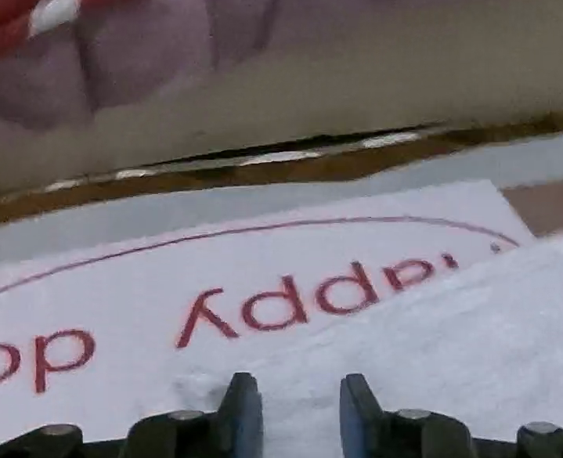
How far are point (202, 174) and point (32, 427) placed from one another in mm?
147

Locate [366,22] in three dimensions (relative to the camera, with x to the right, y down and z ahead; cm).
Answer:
(3.8, -9.3, 24.9)

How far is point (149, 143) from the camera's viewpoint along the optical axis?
0.879ft

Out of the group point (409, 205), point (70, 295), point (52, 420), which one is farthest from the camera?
point (409, 205)

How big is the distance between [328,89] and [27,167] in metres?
0.15

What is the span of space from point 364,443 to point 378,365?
7.6 cm

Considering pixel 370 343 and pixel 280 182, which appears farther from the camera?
pixel 280 182

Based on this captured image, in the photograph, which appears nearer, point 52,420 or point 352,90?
point 52,420

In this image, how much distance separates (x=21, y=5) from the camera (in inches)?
8.16

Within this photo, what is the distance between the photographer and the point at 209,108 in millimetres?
264

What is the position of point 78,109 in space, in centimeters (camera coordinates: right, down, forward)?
(-9.0, -5.4, 24.6)

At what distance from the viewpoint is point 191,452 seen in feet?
0.30

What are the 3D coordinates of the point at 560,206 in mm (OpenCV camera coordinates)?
(138, -13, 267)

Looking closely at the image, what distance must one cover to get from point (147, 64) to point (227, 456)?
0.626 ft

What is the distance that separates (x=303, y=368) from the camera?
0.17 meters

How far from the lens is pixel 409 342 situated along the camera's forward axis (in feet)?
0.58

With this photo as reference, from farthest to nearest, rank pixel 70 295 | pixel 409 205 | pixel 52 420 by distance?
1. pixel 409 205
2. pixel 70 295
3. pixel 52 420

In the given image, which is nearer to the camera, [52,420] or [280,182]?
[52,420]

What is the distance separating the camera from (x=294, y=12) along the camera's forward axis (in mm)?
239

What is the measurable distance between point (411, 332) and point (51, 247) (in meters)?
0.16

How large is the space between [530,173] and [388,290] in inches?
4.80

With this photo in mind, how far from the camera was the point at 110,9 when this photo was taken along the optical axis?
21.9 centimetres

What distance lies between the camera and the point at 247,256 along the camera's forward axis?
239 millimetres
